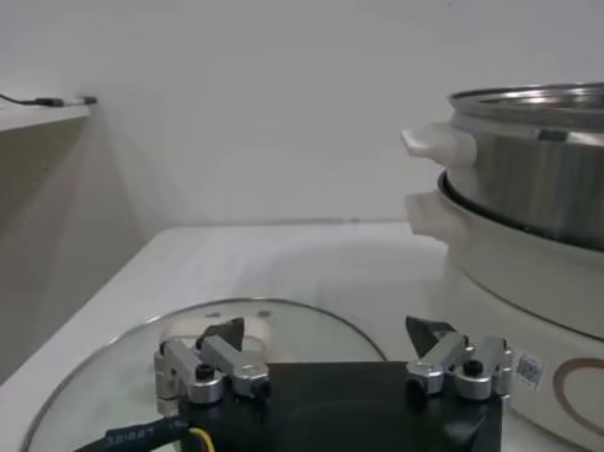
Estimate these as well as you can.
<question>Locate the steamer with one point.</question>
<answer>(572,184)</answer>
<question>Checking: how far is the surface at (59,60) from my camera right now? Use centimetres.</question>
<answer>65.3 centimetres</answer>
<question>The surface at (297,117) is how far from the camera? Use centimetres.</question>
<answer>65.4 centimetres</answer>
